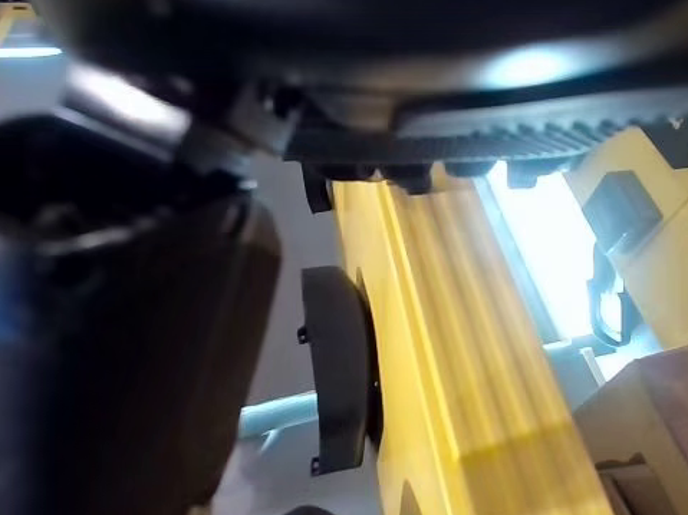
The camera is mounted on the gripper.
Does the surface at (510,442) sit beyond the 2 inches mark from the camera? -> yes
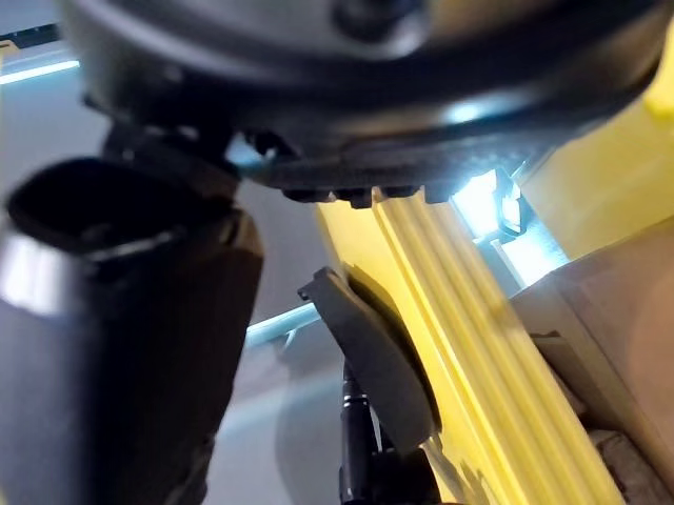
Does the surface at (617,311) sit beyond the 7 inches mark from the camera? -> yes
